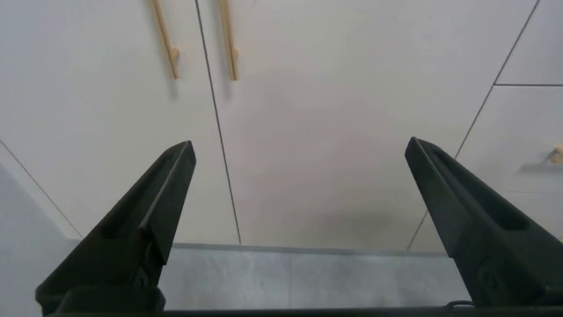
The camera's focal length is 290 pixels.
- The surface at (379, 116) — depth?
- About 16.5 in
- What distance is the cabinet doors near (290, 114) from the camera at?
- About 16.6 in
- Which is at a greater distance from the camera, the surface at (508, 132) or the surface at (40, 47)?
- The surface at (508, 132)
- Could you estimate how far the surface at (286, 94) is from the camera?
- About 15.6 in
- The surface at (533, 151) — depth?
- About 18.1 in
